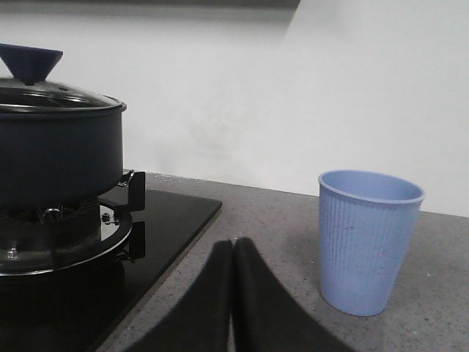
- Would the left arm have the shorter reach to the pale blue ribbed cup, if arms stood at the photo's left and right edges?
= no
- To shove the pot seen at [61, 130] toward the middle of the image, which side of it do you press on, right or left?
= left
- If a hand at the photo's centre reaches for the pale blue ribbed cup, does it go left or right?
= right
